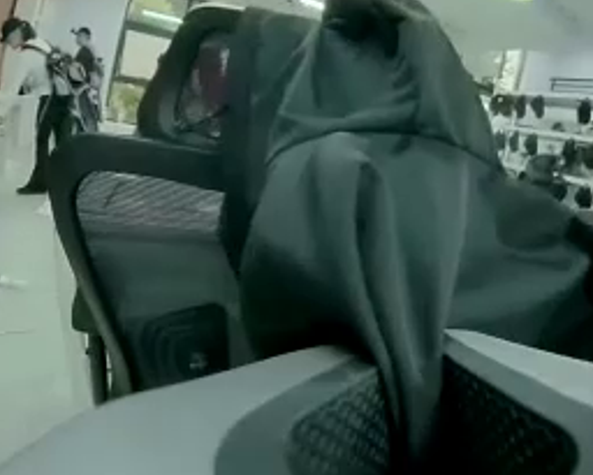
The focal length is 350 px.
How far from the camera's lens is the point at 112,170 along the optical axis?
0.403m

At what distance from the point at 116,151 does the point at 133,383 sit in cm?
40.4

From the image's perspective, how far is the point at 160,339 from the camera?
0.580 m

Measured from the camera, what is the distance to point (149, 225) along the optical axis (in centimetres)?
46.0

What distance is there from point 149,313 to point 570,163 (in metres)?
3.666

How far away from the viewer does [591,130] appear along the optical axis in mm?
2481

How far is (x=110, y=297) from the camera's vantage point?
51.0 centimetres

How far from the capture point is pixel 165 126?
0.417 metres

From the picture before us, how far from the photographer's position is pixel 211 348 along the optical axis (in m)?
0.618

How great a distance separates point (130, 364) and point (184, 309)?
5.90 inches

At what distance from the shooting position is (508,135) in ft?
10.404

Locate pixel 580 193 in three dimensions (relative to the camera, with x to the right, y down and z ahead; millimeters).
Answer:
(2684, -307, 2625)

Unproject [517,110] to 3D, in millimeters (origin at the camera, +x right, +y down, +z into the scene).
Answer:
(2365, -1344, 3104)

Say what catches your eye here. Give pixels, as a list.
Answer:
- dark cloth (374, 232)
